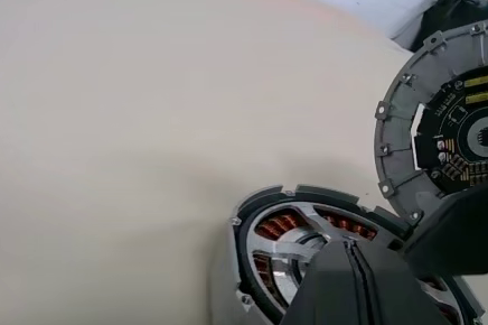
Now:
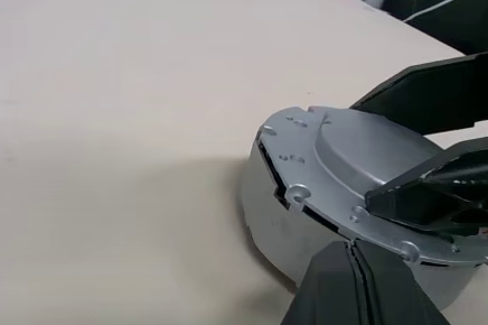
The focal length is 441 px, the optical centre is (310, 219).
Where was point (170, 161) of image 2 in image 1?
[154, 206]
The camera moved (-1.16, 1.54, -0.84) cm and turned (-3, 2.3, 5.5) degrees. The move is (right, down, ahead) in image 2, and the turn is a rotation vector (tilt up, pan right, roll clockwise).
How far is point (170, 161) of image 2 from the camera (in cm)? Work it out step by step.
In image 1: (154, 206)
Lens distortion: small
Corrected for the turn = (154, 206) rotated by (3, -2.3, -5.5) degrees = (132, 199)
Parallax in x = 132 - 170 = -38 px
Pixels from centre = 132 - 310 = -178 px
Depth = (focal length * move right - pixels from centre * move ahead) / parallax = (441 * (-1.16) - (-178) * (-0.84)) / (-38) = (-511.56 - 149.52) / (-38) = -661.08 / (-38) = 17.4 cm
